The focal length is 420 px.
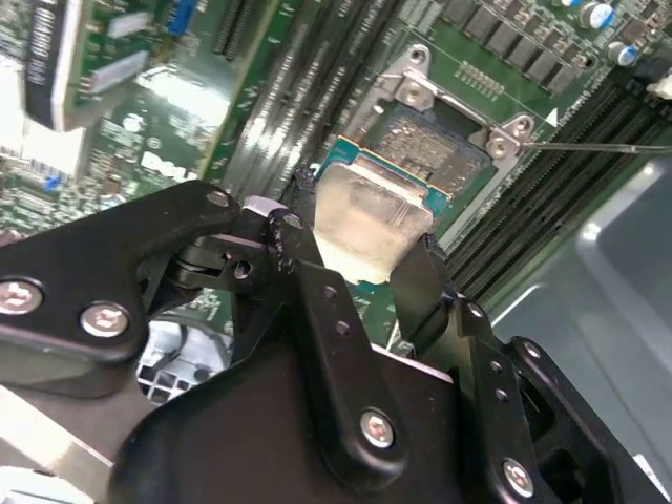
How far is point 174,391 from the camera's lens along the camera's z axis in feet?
0.919

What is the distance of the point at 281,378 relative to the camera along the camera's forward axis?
0.230ft

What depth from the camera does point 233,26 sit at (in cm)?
15.8

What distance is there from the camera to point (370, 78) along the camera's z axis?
169 millimetres

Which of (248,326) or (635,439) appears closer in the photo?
(248,326)

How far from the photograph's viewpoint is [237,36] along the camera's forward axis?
0.160 metres

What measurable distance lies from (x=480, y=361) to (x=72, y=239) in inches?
3.34

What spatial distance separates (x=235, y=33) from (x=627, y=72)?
155 millimetres

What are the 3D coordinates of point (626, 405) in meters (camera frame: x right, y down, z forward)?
(0.112, 0.060, 0.157)

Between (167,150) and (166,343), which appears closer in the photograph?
(167,150)

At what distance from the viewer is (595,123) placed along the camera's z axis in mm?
178

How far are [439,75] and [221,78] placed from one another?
0.293 feet

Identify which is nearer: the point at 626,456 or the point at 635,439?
the point at 626,456

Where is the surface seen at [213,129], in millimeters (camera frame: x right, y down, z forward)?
(-53, -53, 183)

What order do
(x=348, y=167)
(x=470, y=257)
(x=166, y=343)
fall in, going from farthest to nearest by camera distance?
(x=166, y=343), (x=470, y=257), (x=348, y=167)

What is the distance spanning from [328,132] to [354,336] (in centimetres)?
12.3

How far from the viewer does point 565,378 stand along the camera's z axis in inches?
4.18

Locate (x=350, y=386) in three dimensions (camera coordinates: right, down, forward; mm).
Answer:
(3, 22, 66)

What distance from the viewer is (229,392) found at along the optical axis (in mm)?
63

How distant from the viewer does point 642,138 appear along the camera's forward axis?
18.0cm

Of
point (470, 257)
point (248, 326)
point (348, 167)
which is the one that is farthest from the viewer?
point (470, 257)

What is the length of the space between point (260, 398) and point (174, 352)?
0.238 m

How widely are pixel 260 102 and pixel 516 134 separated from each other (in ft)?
0.365
